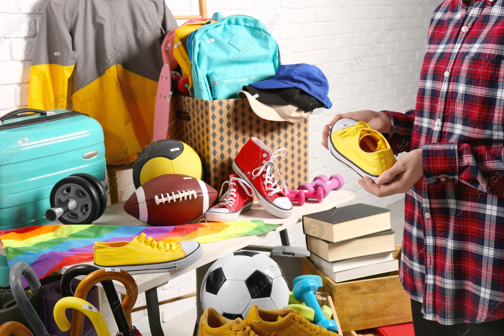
What's the spatial distance between the wooden crate seen at x=366, y=300 and the patterned cardboard box seen at x=233, y=134? [cm] Spell it out.
=> sixty-four centimetres
If I'm looking through this camera, how far away is the patterned cardboard box? [cm] Spell it out.
=> one hundred sixty-eight centimetres
farther from camera: the turquoise backpack or the yellow sneaker on floor seen at x=146, y=255?
=> the turquoise backpack
So how far away from us is the american football in this picture? [cm] Spell it out.
=> one hundred forty-six centimetres
What's the camera depth reading for the spot at pixel x=43, y=187? [cm] Spell it out.
=> one hundred fifty-one centimetres
